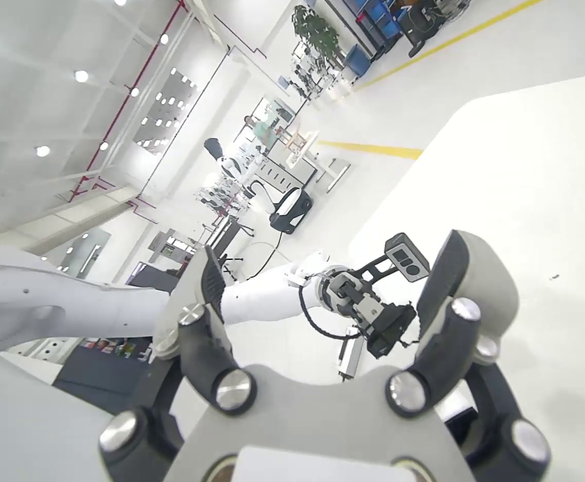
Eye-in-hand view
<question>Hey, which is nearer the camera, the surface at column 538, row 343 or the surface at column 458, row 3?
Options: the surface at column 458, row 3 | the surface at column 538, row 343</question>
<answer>the surface at column 538, row 343</answer>
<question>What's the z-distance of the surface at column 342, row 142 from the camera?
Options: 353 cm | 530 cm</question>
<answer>353 cm</answer>
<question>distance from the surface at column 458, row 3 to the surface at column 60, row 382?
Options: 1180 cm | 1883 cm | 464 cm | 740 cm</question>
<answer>740 cm</answer>
